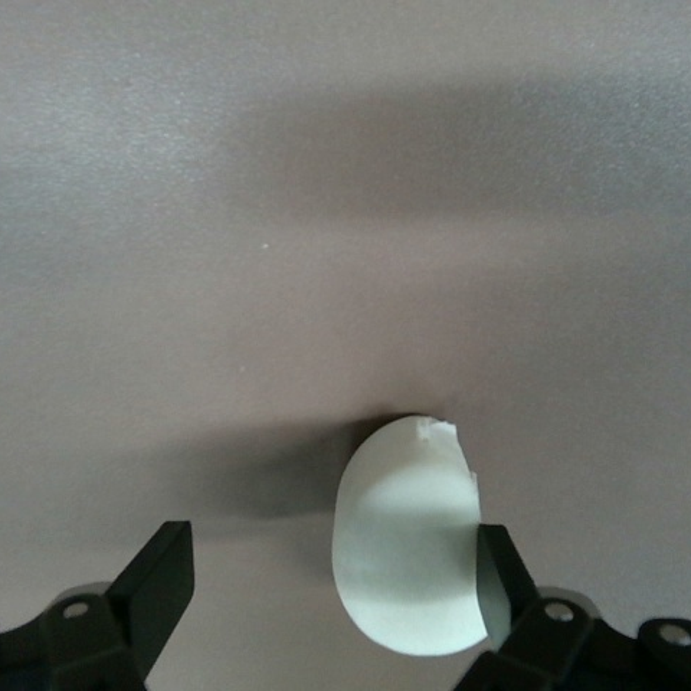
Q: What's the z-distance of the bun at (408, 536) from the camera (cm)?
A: Approx. 14 centimetres
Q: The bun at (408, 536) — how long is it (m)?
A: Approx. 0.06 metres
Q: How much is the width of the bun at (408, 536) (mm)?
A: Approx. 38 millimetres
